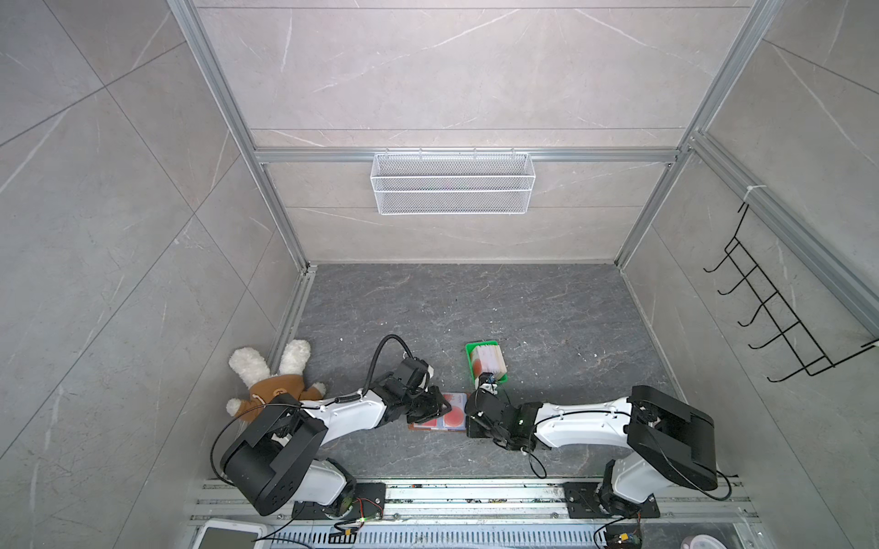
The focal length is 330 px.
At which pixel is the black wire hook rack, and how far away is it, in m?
(814, 358), 0.591 m
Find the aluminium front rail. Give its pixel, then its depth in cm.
(406, 501), 76.3 cm
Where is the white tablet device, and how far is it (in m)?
(215, 533), 0.673 m
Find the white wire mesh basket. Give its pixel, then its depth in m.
(398, 190), 0.956 m
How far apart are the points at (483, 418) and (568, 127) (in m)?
0.77
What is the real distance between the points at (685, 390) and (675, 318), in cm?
21.0
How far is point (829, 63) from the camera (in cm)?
60.0
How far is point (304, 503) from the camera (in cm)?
74.1
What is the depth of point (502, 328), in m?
1.05
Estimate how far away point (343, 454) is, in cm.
81.9
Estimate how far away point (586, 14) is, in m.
0.71
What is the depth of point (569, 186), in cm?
103.1
